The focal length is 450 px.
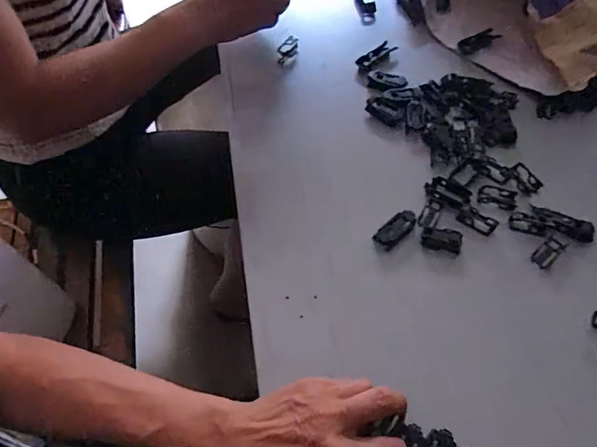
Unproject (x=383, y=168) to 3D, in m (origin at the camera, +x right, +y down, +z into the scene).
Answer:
(0.096, -0.062, 0.509)

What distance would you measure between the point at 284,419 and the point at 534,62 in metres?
0.532

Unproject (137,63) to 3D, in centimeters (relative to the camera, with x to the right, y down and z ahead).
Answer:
(-17.5, -17.4, 48.8)

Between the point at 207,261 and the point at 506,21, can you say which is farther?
the point at 207,261

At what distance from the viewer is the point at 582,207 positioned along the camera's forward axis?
0.491 m

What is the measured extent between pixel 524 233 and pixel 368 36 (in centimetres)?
35.0

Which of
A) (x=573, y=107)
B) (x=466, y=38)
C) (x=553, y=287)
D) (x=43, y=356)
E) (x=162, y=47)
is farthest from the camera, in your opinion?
(x=466, y=38)

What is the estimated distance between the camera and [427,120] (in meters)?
0.544

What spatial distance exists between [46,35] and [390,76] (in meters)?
0.412

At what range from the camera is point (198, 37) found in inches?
20.10

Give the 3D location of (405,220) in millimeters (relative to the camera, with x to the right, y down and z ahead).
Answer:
(110, -3, 466)

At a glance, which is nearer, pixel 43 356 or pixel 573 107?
pixel 43 356

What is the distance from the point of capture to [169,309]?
0.994m

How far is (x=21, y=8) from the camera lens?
0.448m

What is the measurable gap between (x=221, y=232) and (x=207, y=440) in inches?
26.64

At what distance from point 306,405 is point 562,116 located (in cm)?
47.8

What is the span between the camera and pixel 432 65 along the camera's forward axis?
23.73 inches

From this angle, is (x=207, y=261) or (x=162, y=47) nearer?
(x=162, y=47)

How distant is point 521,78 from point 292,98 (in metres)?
0.298

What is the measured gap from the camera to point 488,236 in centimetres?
46.8

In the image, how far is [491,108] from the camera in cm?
55.9

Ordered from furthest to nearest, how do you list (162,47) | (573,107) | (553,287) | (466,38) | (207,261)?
(207,261), (466,38), (573,107), (162,47), (553,287)

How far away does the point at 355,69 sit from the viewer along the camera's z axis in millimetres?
597
